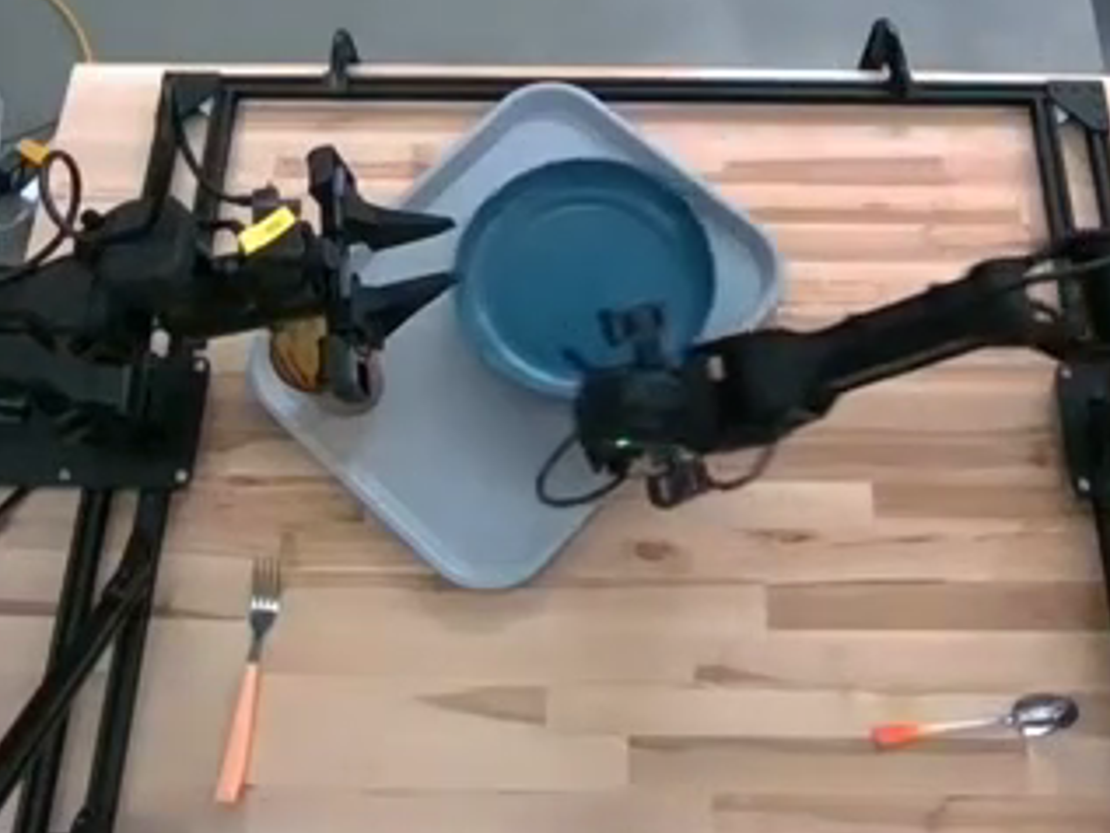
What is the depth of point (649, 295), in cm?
93.7
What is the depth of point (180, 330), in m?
0.769
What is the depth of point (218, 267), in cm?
76.7
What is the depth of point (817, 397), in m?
0.774
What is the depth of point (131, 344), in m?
0.760
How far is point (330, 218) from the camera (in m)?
0.797
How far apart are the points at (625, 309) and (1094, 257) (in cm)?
36.9
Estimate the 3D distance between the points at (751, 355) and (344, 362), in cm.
28.1
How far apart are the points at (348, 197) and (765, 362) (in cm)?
31.3
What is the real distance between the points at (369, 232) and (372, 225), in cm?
1.3
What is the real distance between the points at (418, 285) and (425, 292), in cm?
0.7
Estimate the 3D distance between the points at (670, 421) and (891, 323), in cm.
18.0
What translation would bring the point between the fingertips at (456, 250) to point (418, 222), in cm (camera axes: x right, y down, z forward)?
-2.7, -2.0, 0.2
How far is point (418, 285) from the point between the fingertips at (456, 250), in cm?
3.8
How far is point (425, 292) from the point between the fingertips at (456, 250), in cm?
3.8
